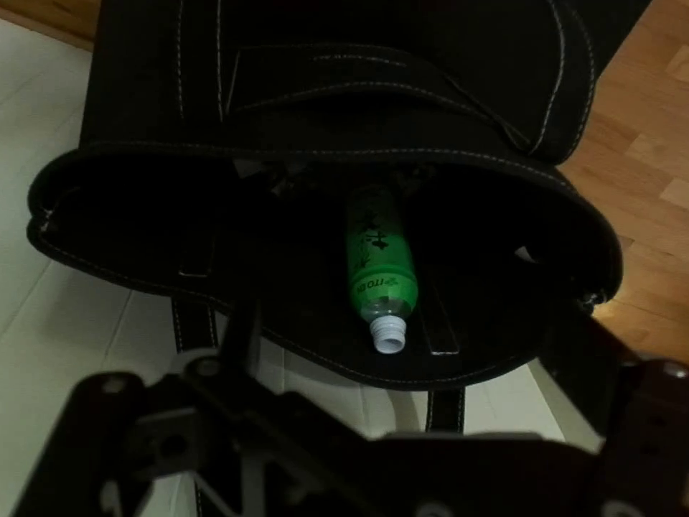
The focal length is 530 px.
Up or down in the image: which way must the bottle move to reach the black bag at column 390, row 83?

up

Does the bottle have a width smaller than 3 cm?

no

